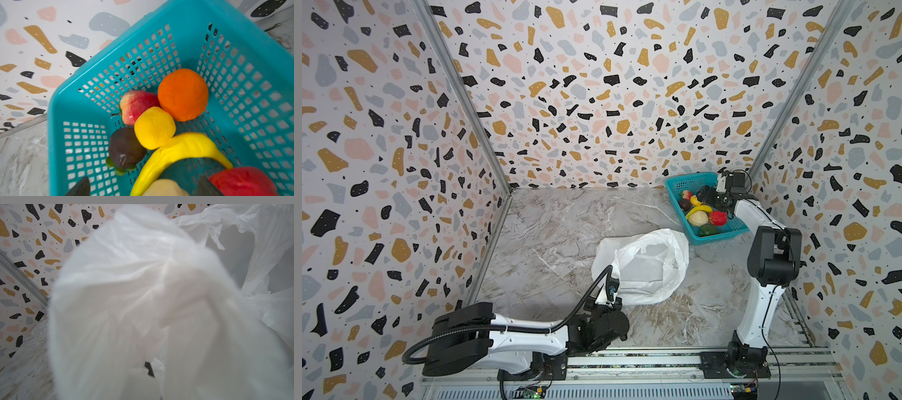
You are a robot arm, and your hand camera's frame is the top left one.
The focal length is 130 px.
Input: L/R offset to the teal basket located at (x=258, y=58) from the tips? Give it in metres. Round it.
Output: right by 0.10
Input: vertical distance from gripper axis to the teal basket located at (x=258, y=58) (tool frame)? Give it in metres. Round it.
Output: up by 0.08
Input: What advance is still needed to bring the fingertips level with the teal basket located at (x=258, y=58)? Give it in metres. Round it. Number only.
Output: 0.05
